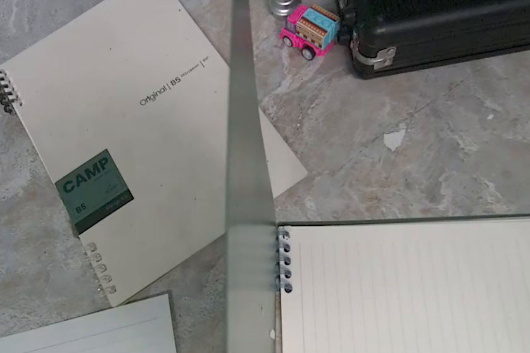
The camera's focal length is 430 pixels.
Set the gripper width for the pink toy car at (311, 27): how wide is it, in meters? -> My estimate is 0.046 meters.
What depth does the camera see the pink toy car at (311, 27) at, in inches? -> The pink toy car at (311, 27) sits about 14.3 inches away.
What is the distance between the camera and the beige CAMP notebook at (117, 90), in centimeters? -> Its depth is about 40.0 centimeters.
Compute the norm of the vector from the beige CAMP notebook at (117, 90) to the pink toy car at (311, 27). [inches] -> ~7.2 inches
